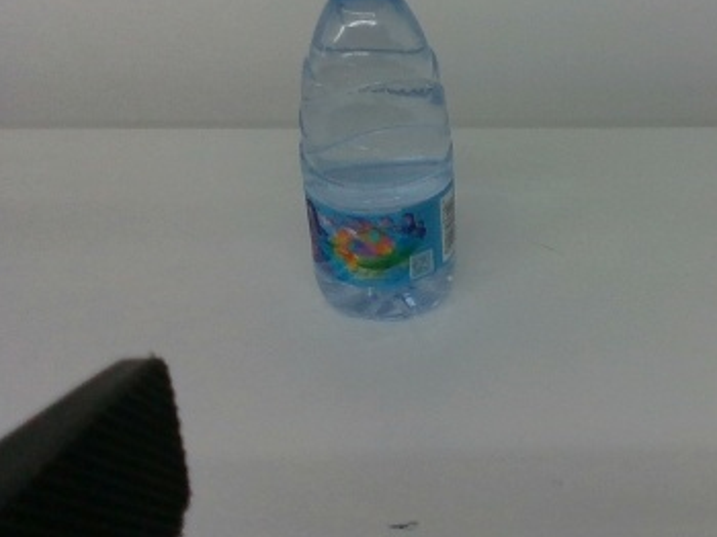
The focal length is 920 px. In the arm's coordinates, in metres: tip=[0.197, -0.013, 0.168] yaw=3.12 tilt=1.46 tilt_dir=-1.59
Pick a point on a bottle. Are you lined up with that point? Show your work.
Bottle: at (373, 115)
Going straight down, the gripper lands: below the image
Gap right in the image ~ -0.058 m
Gap up in the image ~ 0.245 m
Image right, in the arm's axes = (cos(yaw), sin(yaw)) = (cos(3.12), sin(3.12)) = (-1.000, 0.022)
Image up, in the arm's axes = (-sin(yaw), cos(yaw)) = (-0.022, -1.000)
Move = gap right * image right + gap up * image up = -0.058 * (-1.000, 0.022) + 0.245 * (-0.022, -1.000) = (0.053, -0.246) m
Target = tip + move = (0.197, -0.013) + (0.053, -0.246) = (0.250, -0.259) m
Length of the move = sqrt(0.053**2 + (-0.246)**2) = 0.252 m
Lined up (within 0.02 m)? 0.252 >= 0.02, so no
